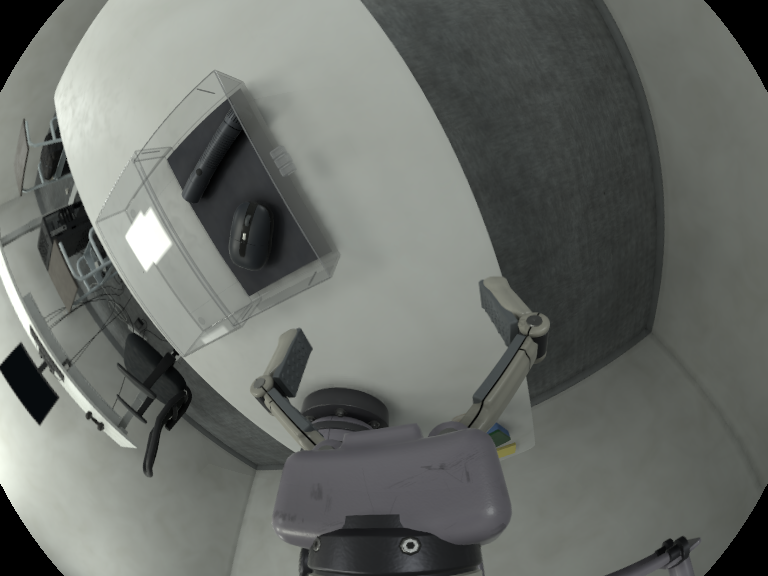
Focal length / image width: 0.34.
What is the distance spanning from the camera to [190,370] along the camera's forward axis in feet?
5.857

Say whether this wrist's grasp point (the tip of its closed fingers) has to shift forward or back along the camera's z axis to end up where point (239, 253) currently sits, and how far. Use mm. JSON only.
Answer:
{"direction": "forward", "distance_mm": 186}

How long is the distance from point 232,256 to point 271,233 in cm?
6.6

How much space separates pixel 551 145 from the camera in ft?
3.279

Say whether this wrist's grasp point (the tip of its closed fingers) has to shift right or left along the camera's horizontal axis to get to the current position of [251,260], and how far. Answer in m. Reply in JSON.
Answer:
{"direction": "left", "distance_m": 0.184}

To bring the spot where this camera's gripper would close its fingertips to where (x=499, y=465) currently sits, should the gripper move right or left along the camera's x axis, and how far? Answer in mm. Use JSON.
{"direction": "right", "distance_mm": 21}

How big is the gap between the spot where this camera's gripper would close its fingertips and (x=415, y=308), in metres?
0.287

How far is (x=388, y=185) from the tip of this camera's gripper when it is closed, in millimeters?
243

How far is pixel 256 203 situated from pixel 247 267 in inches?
3.58

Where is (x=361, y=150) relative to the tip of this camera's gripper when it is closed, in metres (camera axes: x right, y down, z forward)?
(-0.032, -0.190, 0.170)

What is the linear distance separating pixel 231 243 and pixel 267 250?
0.053 m

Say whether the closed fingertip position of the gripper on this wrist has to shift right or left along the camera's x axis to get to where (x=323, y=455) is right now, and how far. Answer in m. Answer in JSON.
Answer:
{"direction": "left", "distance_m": 0.018}

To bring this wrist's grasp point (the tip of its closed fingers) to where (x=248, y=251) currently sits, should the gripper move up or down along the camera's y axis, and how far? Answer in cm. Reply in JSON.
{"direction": "up", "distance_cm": 6.3}

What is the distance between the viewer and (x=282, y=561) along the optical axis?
139.4cm

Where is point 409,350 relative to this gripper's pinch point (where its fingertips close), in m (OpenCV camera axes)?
(0.043, 0.097, 0.324)

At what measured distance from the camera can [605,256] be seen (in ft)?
4.202

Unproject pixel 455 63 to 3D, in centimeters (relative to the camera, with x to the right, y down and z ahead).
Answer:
(32.7, -102.6, 84.1)

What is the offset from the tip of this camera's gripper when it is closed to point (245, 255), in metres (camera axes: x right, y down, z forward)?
(-0.191, -0.059, 0.188)

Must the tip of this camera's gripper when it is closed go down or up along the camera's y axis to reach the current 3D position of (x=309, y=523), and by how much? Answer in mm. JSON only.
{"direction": "down", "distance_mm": 35}

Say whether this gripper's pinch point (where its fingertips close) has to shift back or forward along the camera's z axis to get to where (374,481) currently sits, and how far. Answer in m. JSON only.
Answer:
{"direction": "back", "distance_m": 0.084}
